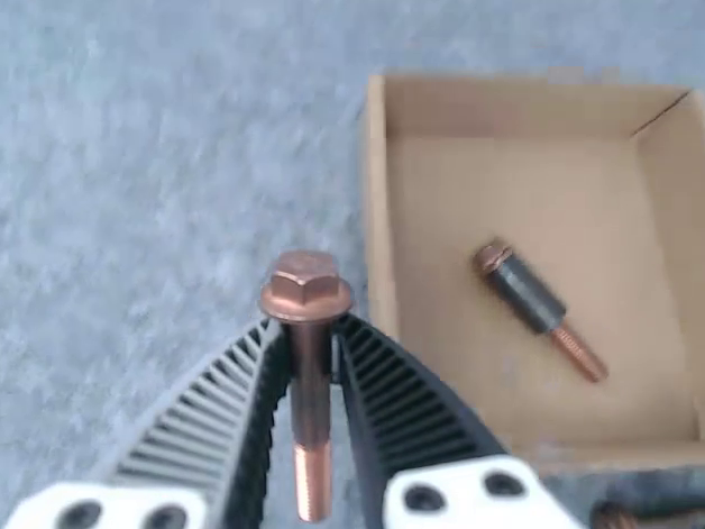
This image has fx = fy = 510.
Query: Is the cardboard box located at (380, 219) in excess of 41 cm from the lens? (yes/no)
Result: No
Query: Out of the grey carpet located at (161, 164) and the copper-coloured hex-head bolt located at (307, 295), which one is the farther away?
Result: The grey carpet
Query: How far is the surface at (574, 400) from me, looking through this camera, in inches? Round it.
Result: 9 in
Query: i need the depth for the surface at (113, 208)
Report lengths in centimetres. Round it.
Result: 23 cm
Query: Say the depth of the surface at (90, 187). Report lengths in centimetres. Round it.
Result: 23 cm
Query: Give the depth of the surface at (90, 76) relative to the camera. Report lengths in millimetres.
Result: 243 mm
